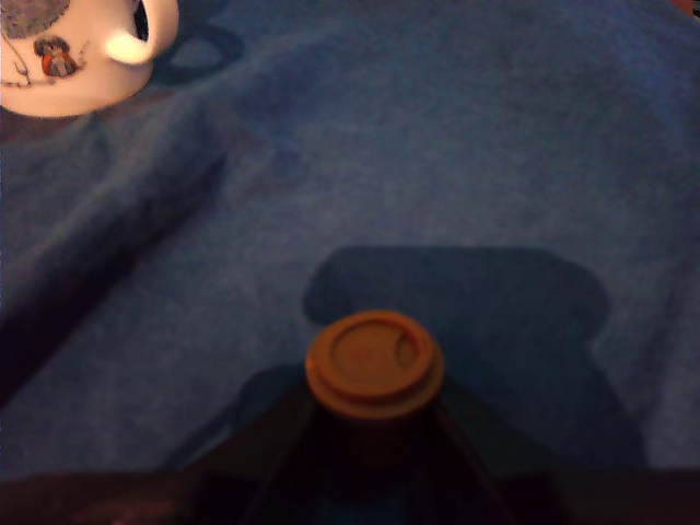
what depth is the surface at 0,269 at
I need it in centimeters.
14.6 centimeters
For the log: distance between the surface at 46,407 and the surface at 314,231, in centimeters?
9.1 centimeters
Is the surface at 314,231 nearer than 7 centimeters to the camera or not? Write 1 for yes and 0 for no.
0
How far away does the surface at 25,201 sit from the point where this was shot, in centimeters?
16.6 centimeters
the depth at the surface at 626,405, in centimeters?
13.2 centimeters
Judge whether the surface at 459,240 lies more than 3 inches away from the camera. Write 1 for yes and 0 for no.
1
